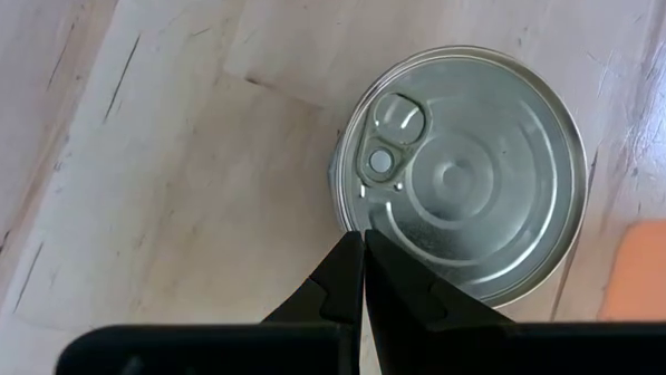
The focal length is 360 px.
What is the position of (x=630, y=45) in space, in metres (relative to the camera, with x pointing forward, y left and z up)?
(0.174, -0.145, 0.069)

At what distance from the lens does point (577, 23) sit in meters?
0.17

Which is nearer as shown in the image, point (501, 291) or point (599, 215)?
point (501, 291)

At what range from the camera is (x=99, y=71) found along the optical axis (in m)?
0.14

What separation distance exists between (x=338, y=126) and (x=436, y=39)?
0.06 m

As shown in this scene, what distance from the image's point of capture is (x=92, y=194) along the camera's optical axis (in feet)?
0.46

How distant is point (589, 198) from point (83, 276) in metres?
0.22

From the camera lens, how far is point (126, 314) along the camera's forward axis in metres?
0.14

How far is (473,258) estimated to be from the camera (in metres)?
0.12

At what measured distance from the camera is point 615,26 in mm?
173

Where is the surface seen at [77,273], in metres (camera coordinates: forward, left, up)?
(0.139, 0.098, -0.033)

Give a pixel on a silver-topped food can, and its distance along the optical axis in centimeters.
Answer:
(470, 192), 12.1 centimeters

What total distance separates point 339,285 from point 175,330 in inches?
1.61

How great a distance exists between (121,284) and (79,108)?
7.0cm

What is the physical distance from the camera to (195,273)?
145 millimetres

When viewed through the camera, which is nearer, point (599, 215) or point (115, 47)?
point (115, 47)

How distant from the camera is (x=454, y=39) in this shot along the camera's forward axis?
161mm
